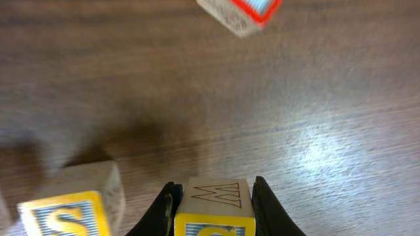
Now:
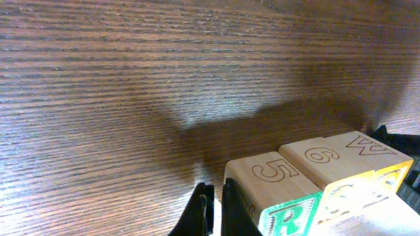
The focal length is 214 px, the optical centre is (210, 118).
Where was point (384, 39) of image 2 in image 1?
[71, 55]
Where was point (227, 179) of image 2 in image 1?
on the gripper
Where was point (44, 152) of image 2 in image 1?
out of view
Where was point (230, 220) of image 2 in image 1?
on the gripper
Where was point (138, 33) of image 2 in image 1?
out of view
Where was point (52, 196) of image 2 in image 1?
out of view
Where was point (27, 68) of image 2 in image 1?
out of view
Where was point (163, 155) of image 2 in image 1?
out of view
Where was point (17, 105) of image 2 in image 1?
out of view
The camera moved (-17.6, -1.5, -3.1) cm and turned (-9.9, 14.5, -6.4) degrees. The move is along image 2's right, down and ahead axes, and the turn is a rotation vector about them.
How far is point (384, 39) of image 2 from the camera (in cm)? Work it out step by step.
Same point in image 1: (71, 55)
Lens distortion: small
Without the rotation = (71, 55) rotated by (9.9, -14.5, 6.4) degrees = (-29, -35)
Disparity in x = -29 - 384 = -413 px
Pixels from centre = -29 - 210 = -239 px
Depth = (focal length * move right - pixels from centre * move ahead) / disparity = (214 * (-17.6) - (-239) * (-3.1)) / (-413) = (-3766.4 - 740.9) / (-413) = -4507.3 / (-413) = 10.9 cm
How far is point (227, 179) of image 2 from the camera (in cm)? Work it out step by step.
Same point in image 1: it moves with the camera, so can't triangulate
Depth by eye ~ 8.9 cm
